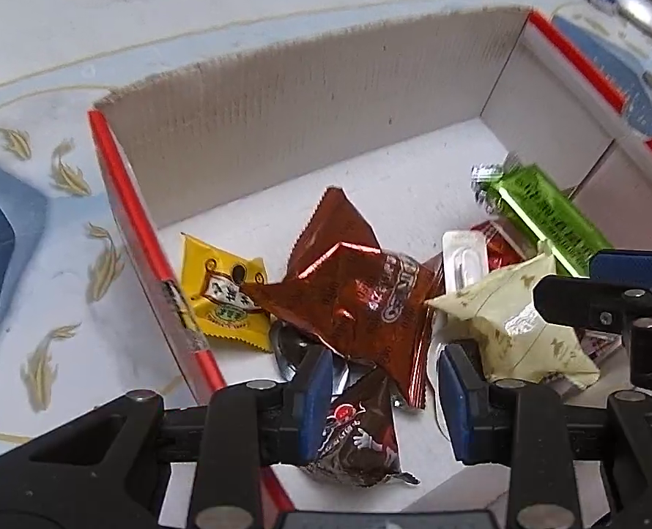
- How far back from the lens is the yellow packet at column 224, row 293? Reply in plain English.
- Roughly 26 cm from the viewpoint.
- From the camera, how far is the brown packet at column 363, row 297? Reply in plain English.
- I'd estimate 26 cm.
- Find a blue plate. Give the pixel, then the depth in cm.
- No blue plate in view, so I can't say.
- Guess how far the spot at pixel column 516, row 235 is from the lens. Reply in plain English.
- Looks like 28 cm.
